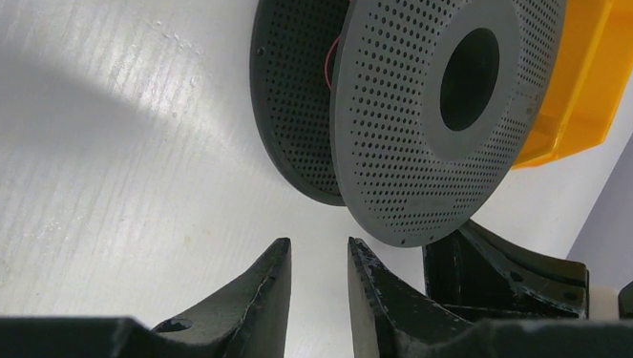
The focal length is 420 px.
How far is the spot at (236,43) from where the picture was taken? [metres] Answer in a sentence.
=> The z-distance from the camera to the spot at (236,43) is 0.202 metres.
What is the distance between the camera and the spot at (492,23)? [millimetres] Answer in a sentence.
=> From where the picture was taken, the spot at (492,23) is about 215 millimetres away.
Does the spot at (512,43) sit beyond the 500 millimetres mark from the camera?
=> no
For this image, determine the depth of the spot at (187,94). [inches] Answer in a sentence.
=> The spot at (187,94) is at a depth of 7.7 inches.
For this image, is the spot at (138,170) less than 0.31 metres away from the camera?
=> yes
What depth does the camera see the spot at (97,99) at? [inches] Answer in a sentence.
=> The spot at (97,99) is at a depth of 6.8 inches.
